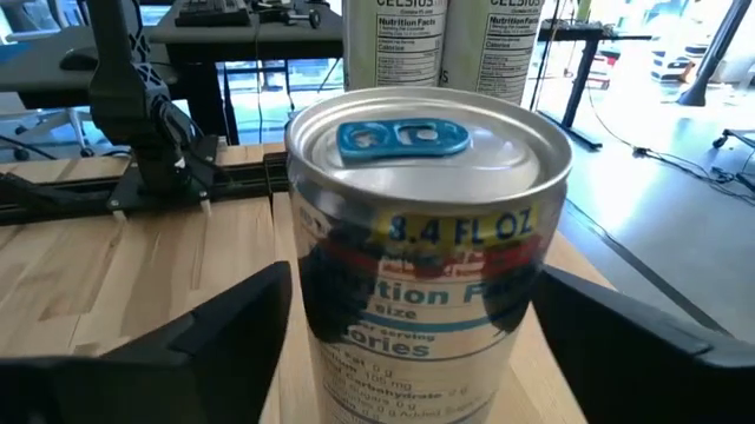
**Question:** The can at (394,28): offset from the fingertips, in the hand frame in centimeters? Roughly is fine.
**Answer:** Left by 1 cm, up by 7 cm and forward by 11 cm

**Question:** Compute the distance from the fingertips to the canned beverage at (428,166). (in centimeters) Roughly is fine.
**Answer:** 6 cm

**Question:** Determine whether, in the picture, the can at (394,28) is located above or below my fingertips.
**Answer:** Above

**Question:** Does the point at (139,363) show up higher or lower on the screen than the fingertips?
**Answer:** Lower

